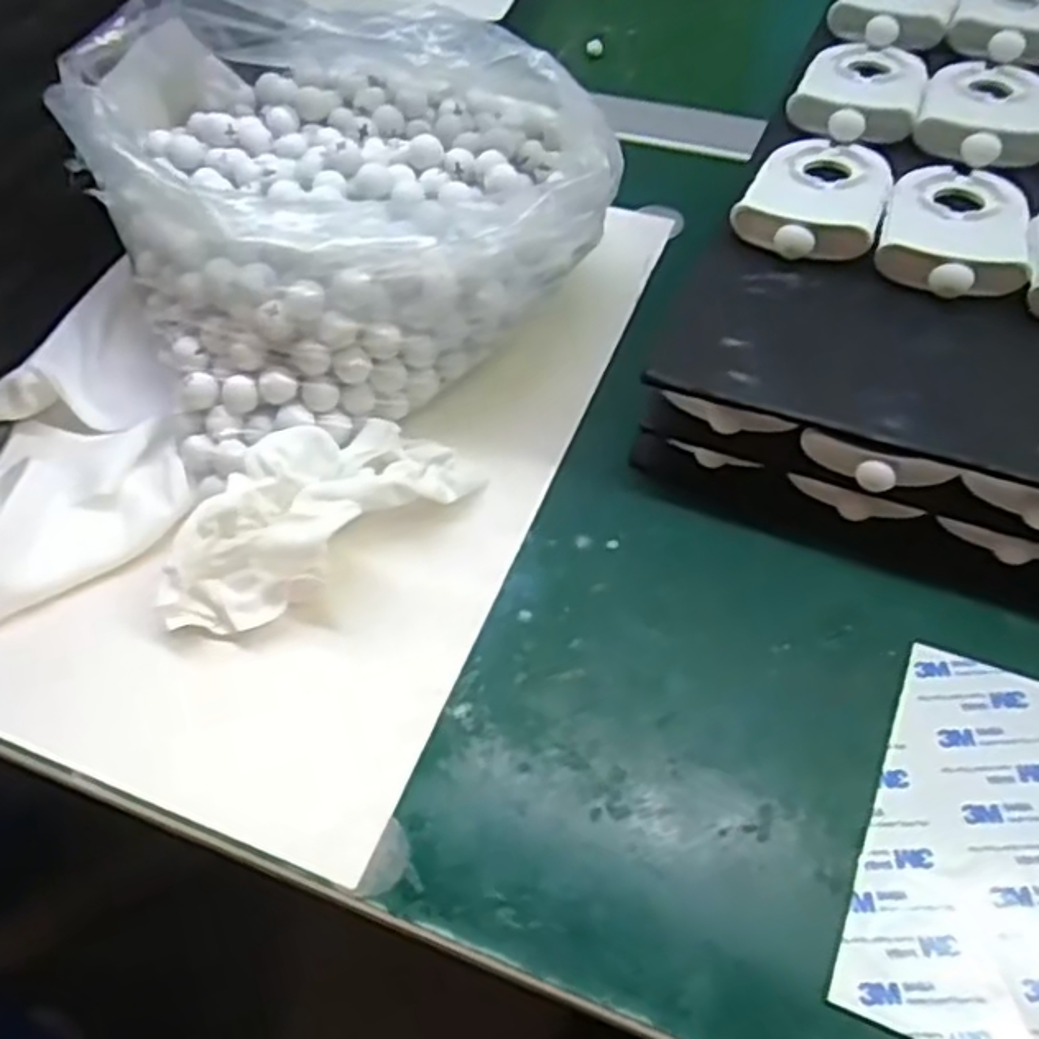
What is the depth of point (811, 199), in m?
0.41
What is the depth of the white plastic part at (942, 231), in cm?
40.2
